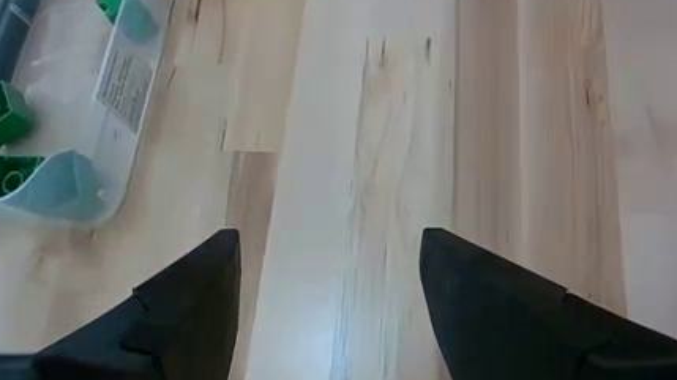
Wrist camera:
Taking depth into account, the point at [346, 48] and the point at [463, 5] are 3.0 inches apart.
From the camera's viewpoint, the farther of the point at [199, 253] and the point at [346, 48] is the point at [346, 48].
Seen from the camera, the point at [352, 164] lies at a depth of 11.6 inches.
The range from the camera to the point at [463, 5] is 12.5 inches.
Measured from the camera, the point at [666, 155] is 10.6 inches away.
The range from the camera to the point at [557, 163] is 10.9 inches.
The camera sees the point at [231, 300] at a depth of 3.6 inches.
